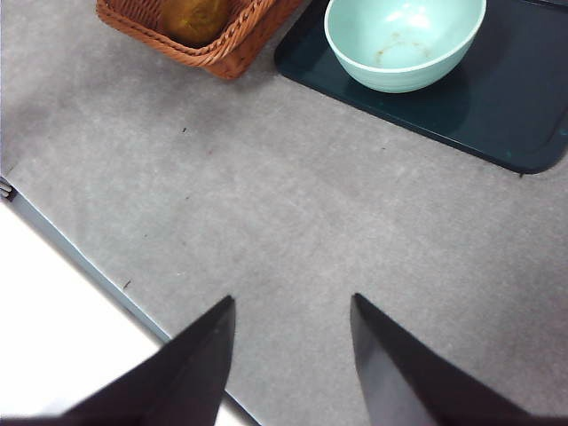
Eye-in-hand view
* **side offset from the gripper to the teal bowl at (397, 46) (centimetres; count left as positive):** -9.6
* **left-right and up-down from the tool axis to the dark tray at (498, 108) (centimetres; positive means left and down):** -16.3, -3.3
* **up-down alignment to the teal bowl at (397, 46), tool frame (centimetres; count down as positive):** -8.0
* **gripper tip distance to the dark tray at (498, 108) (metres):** 0.277
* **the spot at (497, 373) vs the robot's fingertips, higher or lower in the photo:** lower
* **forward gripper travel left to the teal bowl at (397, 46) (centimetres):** 29.1
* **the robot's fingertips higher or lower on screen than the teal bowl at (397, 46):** lower
